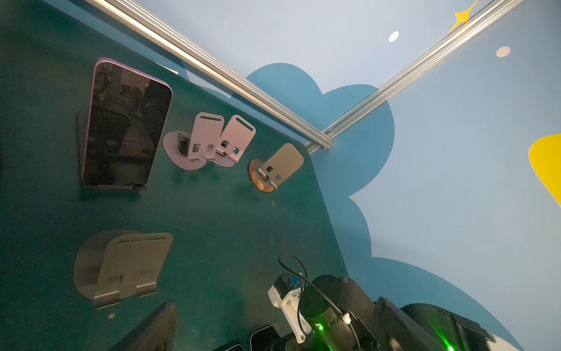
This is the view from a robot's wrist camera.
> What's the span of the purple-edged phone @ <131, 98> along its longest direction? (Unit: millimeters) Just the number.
144
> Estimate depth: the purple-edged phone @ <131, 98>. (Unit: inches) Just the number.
8.2
